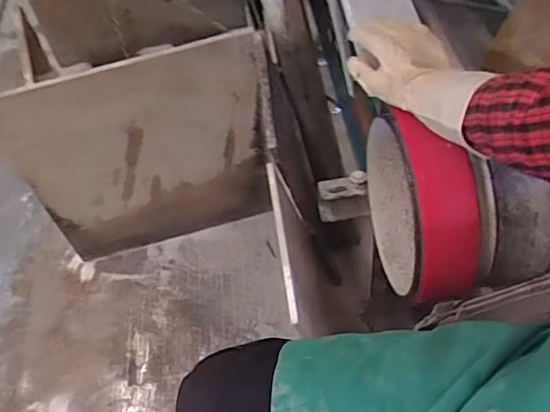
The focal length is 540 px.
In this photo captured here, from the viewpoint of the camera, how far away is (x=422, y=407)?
0.49 meters

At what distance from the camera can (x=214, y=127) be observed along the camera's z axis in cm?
123.2

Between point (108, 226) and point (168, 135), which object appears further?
point (108, 226)

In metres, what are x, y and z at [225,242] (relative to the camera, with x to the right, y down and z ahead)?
(-0.136, 0.101, 1.485)

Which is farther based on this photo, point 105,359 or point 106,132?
point 105,359

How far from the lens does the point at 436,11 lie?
1559 millimetres

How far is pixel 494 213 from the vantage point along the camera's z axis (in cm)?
67.2

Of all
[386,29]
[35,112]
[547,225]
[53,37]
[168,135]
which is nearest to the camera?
[547,225]

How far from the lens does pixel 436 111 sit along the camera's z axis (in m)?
0.60

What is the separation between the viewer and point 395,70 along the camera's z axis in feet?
2.15

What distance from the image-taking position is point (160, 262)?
1458mm

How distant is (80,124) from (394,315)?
750mm

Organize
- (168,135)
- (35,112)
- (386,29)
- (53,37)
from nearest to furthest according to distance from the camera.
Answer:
(386,29), (35,112), (168,135), (53,37)

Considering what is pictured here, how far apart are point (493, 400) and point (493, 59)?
103.7 cm

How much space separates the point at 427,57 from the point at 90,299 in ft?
3.59

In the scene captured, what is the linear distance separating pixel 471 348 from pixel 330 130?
31.58 inches

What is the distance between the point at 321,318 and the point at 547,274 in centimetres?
68.4

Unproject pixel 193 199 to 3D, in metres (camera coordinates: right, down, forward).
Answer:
(-0.212, -0.016, 1.403)

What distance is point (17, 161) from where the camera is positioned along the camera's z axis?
3.817 feet

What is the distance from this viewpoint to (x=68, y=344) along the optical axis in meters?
1.35

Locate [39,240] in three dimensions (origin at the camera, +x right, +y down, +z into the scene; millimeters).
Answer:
(-666, 97, 1525)

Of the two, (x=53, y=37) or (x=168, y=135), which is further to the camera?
(x=53, y=37)

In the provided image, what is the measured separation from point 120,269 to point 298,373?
102.4 cm
